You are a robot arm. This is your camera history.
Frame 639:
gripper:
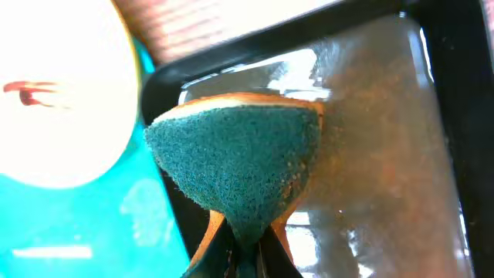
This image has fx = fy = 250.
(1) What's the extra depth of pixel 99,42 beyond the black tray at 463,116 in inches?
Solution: 1.4 in.
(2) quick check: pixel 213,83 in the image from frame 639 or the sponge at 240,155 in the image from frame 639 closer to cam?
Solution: The sponge at 240,155 in the image from frame 639.
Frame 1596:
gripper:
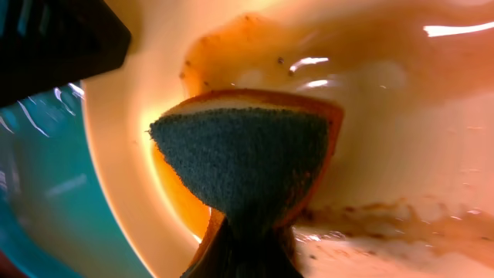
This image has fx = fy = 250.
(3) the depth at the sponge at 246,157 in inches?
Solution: 2.7 in.
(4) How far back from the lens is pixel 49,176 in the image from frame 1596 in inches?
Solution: 6.5 in.
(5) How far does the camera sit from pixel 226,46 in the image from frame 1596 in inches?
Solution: 3.5 in.
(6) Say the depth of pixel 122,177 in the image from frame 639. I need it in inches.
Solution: 8.4 in.
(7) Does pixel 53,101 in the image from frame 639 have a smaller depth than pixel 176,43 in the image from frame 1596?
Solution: No.
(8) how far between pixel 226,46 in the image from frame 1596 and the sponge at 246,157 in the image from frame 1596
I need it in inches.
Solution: 1.7 in.
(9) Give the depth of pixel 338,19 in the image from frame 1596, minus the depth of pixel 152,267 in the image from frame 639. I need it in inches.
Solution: -5.9 in.
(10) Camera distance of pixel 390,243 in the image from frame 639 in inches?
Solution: 7.0 in.
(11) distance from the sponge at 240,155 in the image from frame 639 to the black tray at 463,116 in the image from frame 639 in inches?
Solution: 5.7 in.
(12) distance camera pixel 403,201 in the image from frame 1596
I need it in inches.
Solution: 3.3 in.
